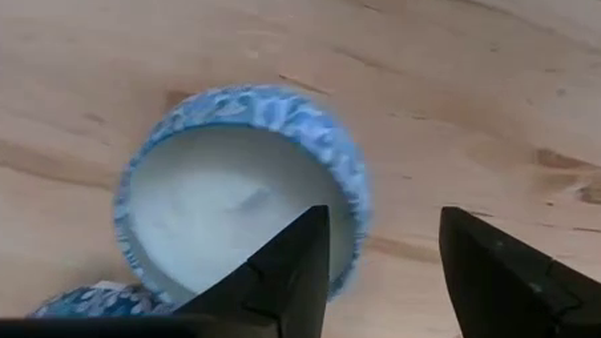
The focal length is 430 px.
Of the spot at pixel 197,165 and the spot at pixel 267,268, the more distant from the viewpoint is the spot at pixel 197,165.
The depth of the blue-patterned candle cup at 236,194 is 11.1cm.
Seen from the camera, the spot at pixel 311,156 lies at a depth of 9.9cm.
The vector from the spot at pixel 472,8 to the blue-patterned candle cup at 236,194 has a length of 8.1cm.
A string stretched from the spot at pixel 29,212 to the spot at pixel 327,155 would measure 11.3cm.
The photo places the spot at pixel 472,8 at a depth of 11.2cm.
